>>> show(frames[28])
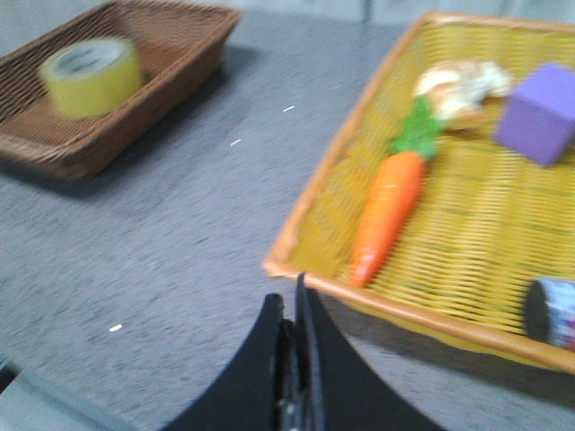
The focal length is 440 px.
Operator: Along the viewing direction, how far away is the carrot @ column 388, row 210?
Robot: It's roughly 36 cm from the lens.
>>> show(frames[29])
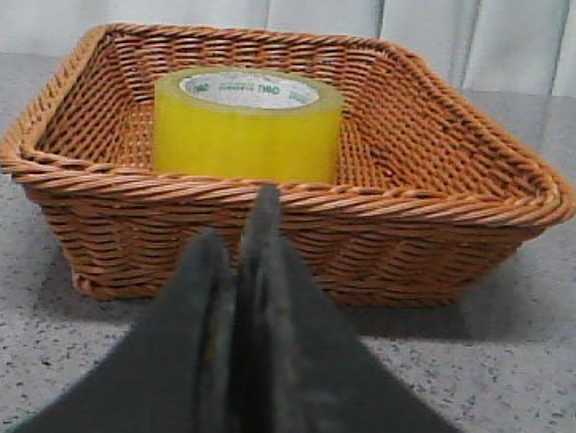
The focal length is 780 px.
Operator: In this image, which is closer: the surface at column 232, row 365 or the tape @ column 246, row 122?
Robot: The surface at column 232, row 365, by the look of it.
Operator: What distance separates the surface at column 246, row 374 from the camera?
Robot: The surface at column 246, row 374 sits about 10 cm away.
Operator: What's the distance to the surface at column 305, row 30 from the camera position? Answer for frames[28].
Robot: Its depth is about 70 cm.
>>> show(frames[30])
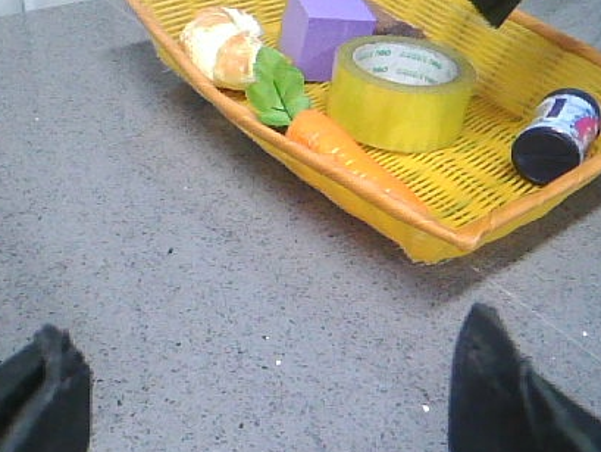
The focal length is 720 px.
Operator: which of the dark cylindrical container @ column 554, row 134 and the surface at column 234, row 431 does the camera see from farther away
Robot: Farther: the dark cylindrical container @ column 554, row 134
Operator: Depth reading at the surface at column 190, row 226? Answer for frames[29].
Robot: 31 cm from the camera.
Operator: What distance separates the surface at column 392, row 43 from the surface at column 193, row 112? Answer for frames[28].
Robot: It's about 31 cm.
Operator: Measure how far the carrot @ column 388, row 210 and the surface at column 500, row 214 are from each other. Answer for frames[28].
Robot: Looks like 11 cm.
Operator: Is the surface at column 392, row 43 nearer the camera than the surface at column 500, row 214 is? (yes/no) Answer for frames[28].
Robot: No.
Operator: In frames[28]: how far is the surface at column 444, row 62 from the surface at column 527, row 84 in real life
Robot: Best guess: 9 cm.
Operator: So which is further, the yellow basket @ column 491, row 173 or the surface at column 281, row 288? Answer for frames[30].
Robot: The yellow basket @ column 491, row 173, I'd say.
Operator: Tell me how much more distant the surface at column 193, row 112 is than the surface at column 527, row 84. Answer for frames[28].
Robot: Roughly 16 cm farther from the camera.
